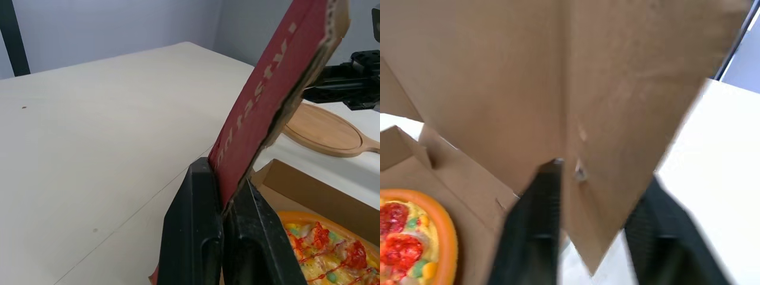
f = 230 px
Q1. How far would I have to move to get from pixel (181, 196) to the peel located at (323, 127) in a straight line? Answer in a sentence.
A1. As the crow flies, pixel (181, 196) to the peel located at (323, 127) is 0.489m.

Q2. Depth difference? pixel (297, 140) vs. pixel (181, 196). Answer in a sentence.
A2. Pixel (297, 140) is farther from the camera than pixel (181, 196) by 0.356m.

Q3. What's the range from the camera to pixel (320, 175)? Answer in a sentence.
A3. Pixel (320, 175) is at a depth of 0.364m.

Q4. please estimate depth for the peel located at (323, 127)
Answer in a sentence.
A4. From the viewpoint of this photo, the peel located at (323, 127) is 0.473m away.

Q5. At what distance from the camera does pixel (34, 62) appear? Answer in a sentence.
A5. In this image, the depth of pixel (34, 62) is roughly 0.615m.

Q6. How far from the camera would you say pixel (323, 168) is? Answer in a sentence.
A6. The depth of pixel (323, 168) is 0.380m.

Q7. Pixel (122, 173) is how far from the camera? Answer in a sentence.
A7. The depth of pixel (122, 173) is 0.301m.

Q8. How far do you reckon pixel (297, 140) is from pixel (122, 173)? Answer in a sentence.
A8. The straight-line distance between pixel (297, 140) and pixel (122, 173) is 0.311m.

